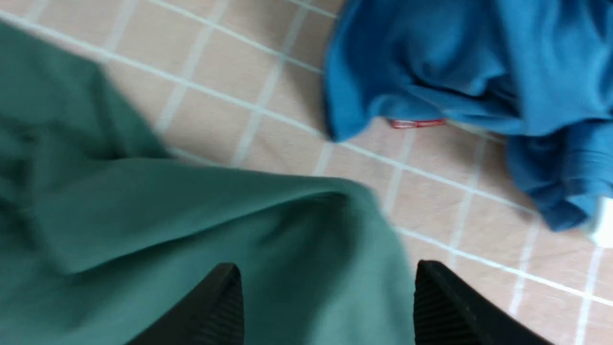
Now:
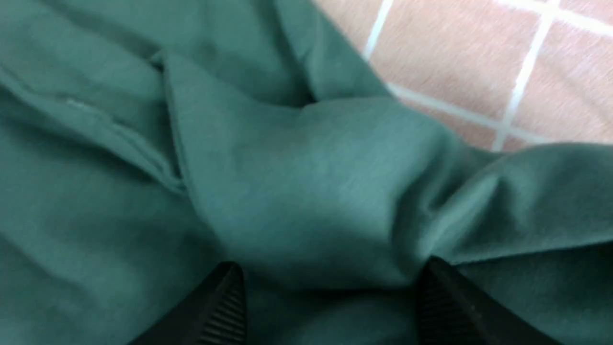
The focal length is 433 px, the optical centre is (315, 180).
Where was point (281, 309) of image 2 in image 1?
[76, 285]
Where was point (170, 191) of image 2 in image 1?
[0, 224]
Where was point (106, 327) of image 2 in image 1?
out of view
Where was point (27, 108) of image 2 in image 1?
out of view
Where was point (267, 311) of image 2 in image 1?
[67, 288]
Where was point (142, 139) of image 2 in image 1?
out of view
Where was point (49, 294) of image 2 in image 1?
out of view
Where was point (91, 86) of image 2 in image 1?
out of view
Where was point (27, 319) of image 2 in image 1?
out of view
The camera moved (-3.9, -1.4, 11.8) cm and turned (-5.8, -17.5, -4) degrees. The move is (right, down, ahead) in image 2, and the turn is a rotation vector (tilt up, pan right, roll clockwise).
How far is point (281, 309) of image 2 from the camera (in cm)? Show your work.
Same point in image 1: (76, 285)
Lens distortion: small
With the camera's turn undone = (76, 285) rotated by (5.8, 17.5, 4) degrees = (226, 220)
Parallax in y = 220 − 309 = -89 px
Pixels from centre = 220 − 180 = 40 px
Depth = (focal length × move down − pixels from centre × move ahead) / parallax = (433 × (-1.4) − 40 × 11.8) / (-89) = (-606.2 − 472) / (-89) = -1078.2 / (-89) = 12.1 cm
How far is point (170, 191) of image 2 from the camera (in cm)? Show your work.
Same point in image 1: (0, 224)
Lens distortion: small
With the camera's turn undone = (0, 224) rotated by (5.8, 17.5, 4) degrees = (170, 162)
Parallax in y = 162 − 191 = -29 px
Pixels from centre = 162 − 180 = -18 px
Depth = (focal length × move down − pixels from centre × move ahead) / parallax = (433 × (-1.4) − (-18) × 11.8) / (-29) = (-606.2 − (-212.4)) / (-29) = -393.8 / (-29) = 13.6 cm
